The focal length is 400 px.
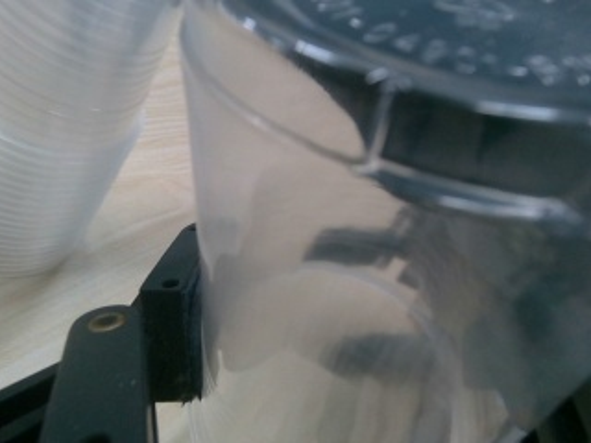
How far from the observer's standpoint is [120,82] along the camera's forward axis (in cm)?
13.7

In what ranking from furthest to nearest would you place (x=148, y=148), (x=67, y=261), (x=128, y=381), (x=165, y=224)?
1. (x=148, y=148)
2. (x=165, y=224)
3. (x=67, y=261)
4. (x=128, y=381)

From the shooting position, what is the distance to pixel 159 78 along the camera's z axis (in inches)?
13.94

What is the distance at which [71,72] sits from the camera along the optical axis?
0.12 metres

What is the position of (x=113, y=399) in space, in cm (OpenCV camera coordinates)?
(-2.3, 2.3, 5.1)

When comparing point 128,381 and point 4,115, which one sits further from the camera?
point 4,115

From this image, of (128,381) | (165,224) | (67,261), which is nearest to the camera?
(128,381)

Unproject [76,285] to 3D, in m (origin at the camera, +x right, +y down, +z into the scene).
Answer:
(-0.115, 0.034, 0.208)

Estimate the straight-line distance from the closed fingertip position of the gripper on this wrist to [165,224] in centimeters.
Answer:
18.2

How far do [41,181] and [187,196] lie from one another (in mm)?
147

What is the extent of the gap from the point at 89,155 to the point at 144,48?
1.84 inches

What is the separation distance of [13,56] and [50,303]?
0.12 metres

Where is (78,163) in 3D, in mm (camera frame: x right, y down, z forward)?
(-83, -22, 152)

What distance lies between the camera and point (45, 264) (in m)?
0.20

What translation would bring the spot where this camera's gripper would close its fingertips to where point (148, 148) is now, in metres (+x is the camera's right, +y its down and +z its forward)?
(-0.117, -0.062, 0.184)

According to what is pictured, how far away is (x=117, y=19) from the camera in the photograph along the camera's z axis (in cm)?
11.7

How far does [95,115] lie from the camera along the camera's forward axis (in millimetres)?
140

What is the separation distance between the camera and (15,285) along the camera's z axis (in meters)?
0.19

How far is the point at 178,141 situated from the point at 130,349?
285 millimetres

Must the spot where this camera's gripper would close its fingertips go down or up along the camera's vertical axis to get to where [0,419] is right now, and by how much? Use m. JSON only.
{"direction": "down", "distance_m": 0.021}

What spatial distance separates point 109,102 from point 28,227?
0.07 meters

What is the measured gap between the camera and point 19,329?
18.0 cm

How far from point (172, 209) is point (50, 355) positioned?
123 mm

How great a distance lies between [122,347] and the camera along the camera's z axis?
0.197 feet

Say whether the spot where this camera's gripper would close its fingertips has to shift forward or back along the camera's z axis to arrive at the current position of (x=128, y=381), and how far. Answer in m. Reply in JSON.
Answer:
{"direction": "back", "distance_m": 0.060}

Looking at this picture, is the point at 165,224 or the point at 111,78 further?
the point at 165,224
